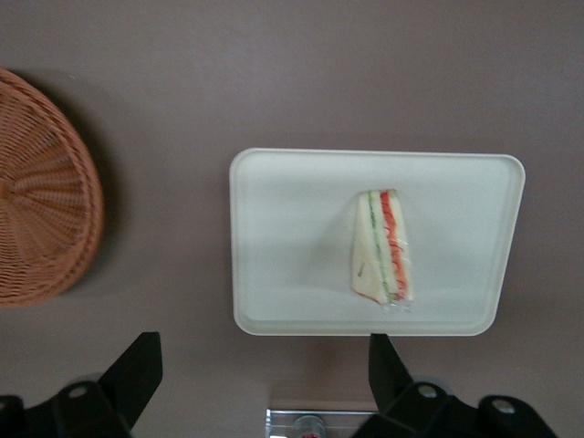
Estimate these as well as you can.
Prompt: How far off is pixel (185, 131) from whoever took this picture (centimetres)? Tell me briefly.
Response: In this image, the depth of pixel (185, 131) is roughly 43.6 cm.

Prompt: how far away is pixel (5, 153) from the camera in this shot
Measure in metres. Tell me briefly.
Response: Pixel (5, 153) lies at roughly 0.422 m from the camera.

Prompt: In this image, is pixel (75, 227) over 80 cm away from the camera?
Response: No.

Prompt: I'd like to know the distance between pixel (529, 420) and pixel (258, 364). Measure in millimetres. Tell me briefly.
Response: As the crow flies, pixel (529, 420) to pixel (258, 364) is 491 mm.

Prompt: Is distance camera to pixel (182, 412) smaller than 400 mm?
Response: No.

